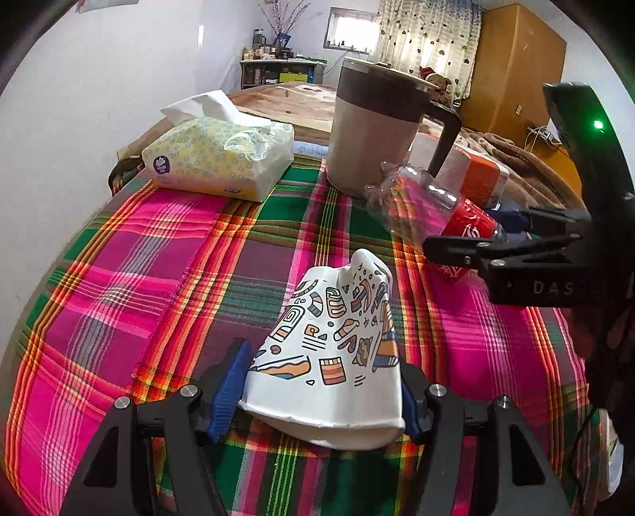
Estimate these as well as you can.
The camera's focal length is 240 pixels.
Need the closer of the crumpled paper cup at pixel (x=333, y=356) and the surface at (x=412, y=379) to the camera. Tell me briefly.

The surface at (x=412, y=379), it seems.

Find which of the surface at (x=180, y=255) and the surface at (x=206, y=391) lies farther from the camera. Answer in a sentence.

It's the surface at (x=180, y=255).

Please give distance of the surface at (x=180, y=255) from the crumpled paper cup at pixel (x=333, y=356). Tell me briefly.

Straight line: 125 millimetres.

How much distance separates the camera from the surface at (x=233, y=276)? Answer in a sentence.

That's 149 millimetres.

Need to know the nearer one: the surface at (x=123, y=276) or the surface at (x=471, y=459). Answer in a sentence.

That's the surface at (x=471, y=459).

